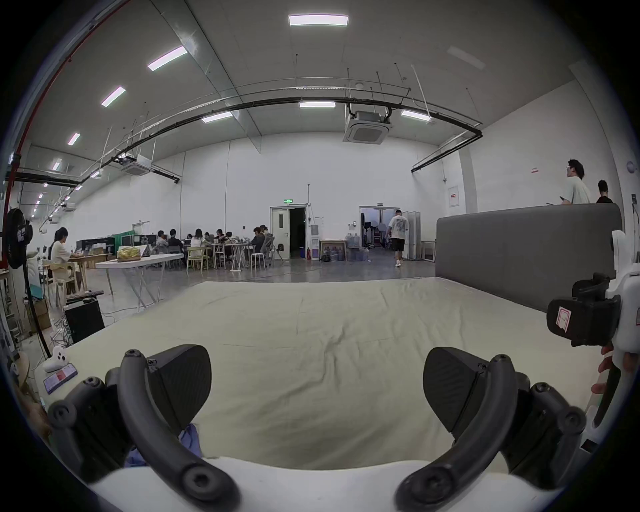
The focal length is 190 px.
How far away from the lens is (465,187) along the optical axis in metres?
6.161

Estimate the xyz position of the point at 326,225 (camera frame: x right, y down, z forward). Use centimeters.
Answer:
(24.7, -126.9, 746.7)

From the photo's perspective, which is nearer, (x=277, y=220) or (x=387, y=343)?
(x=387, y=343)

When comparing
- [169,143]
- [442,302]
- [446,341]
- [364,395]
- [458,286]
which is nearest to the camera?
[364,395]

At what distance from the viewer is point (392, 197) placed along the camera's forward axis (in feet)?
24.615

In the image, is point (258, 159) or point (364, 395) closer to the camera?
point (364, 395)

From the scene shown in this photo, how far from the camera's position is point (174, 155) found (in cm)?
657.2

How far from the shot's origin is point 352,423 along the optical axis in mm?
254

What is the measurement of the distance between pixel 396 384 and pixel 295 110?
7.512 metres

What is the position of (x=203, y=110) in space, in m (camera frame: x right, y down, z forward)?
(-3.781, -4.752, 4.154)

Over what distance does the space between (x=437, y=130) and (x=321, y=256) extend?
7.372 meters

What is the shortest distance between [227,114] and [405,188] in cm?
762.1

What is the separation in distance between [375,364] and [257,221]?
297.79 inches

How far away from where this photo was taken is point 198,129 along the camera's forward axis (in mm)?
5262

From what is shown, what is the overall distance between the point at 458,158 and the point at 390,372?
30.835 ft

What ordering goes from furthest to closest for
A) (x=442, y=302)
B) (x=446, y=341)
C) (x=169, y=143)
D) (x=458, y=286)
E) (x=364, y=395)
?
(x=169, y=143) → (x=458, y=286) → (x=442, y=302) → (x=446, y=341) → (x=364, y=395)

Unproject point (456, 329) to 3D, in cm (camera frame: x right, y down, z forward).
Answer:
(49.5, 26.5, 54.2)

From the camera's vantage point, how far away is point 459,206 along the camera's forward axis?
6.637 meters

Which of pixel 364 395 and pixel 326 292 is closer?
pixel 364 395

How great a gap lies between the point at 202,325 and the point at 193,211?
8482mm

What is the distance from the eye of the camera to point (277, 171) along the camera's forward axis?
712.7 cm

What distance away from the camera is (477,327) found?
523 millimetres

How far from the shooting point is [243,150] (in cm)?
690.0
